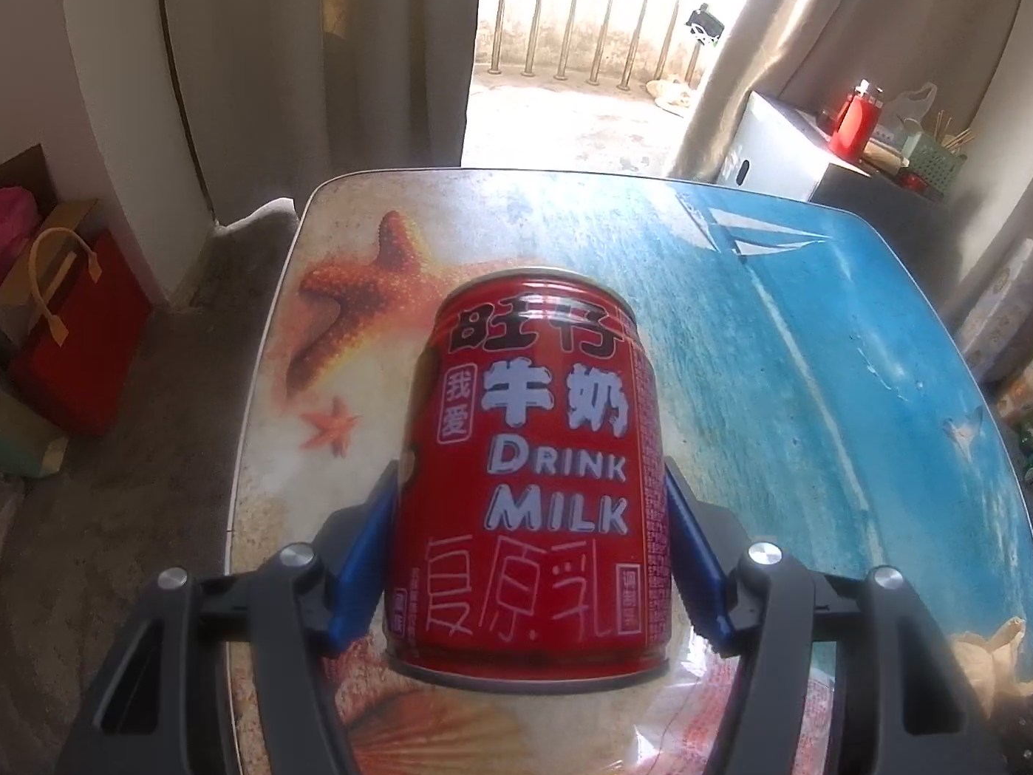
Edge to edge, the red milk can spans 56 mm.
